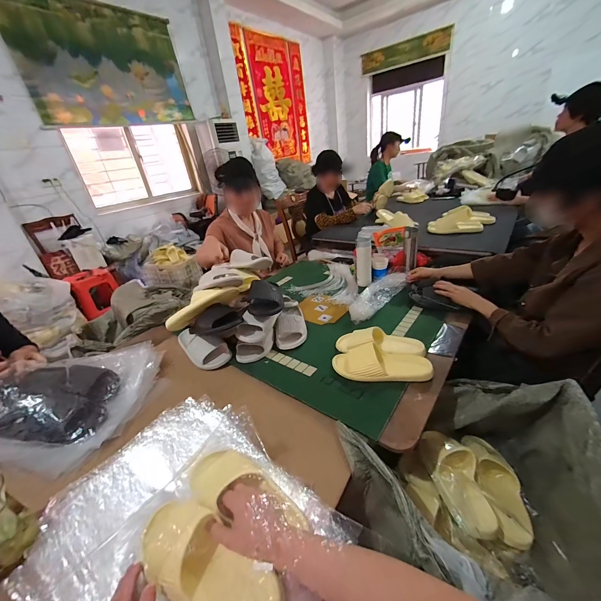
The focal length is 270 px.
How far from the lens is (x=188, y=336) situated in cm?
98.2

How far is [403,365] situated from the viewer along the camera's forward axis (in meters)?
0.737

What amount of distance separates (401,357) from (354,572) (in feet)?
1.640

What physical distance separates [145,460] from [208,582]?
0.871 ft

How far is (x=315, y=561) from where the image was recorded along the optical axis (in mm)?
377

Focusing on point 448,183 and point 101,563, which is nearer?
point 101,563

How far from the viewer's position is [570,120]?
1751 mm

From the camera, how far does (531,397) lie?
2.164ft

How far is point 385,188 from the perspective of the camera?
6.493 feet

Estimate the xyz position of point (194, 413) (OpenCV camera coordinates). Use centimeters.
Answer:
(-25.2, 26.7, 65.1)

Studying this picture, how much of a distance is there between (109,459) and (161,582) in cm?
30.4

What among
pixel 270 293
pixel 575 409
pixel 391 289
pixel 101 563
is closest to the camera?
pixel 101 563

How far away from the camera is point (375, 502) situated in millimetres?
555

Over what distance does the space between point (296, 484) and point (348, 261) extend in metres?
1.216

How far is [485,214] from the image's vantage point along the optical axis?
1.571 m

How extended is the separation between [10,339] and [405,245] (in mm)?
1591

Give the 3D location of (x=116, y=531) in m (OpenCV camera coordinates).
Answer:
(-0.315, 0.395, 0.470)

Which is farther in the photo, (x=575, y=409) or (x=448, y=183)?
(x=448, y=183)

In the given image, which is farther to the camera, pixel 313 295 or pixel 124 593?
pixel 313 295

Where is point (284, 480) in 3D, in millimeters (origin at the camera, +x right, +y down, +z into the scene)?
(-31, 342, 522)

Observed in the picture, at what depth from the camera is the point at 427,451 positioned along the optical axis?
0.687 metres

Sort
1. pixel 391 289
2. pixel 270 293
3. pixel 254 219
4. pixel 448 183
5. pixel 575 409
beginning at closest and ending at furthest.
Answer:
pixel 575 409 < pixel 270 293 < pixel 391 289 < pixel 254 219 < pixel 448 183

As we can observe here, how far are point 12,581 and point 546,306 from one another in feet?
4.122
